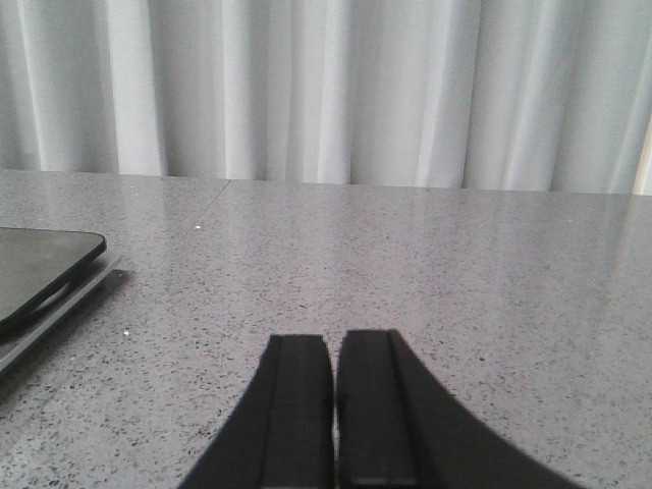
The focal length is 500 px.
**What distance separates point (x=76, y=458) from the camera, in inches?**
8.9 in

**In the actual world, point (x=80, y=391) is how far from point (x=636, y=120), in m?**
0.717 m

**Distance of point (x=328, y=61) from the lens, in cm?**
65.5 cm

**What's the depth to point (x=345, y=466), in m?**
0.070 m

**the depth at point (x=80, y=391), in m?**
0.267 m

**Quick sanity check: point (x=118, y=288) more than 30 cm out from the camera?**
yes

